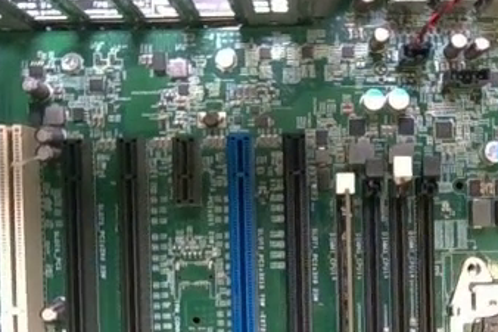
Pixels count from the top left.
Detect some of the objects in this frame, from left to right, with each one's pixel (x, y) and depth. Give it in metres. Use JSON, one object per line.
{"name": "cylindrical capacitor", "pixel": [56, 309], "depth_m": 0.214}
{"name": "cylindrical capacitor", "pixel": [398, 99], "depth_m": 0.217}
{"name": "cylindrical capacitor", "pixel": [457, 43], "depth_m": 0.214}
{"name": "cylindrical capacitor", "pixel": [476, 47], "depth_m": 0.215}

